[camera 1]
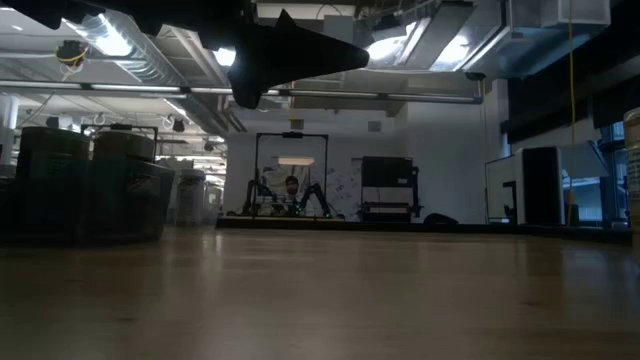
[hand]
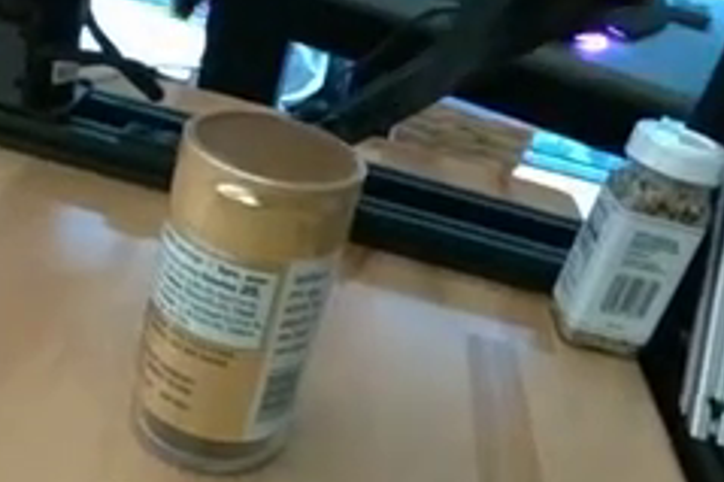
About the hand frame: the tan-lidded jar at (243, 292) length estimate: 12.2 centimeters
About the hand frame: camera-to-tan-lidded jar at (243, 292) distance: 29.6 centimeters
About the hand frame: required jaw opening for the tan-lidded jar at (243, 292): 5.3 centimeters
